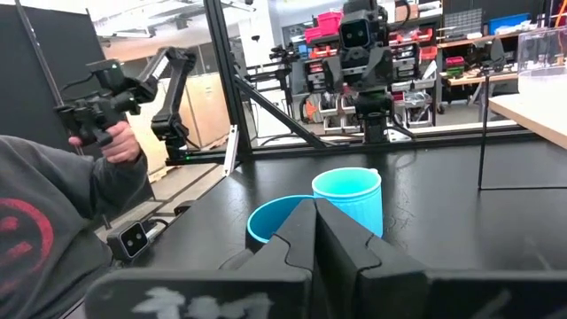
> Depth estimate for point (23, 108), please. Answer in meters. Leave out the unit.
1.975
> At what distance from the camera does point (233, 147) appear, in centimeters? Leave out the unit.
78.6
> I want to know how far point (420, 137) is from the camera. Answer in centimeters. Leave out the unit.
72.2
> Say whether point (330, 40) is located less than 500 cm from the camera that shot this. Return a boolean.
True
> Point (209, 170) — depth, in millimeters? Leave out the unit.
3554
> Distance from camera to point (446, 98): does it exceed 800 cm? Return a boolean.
False
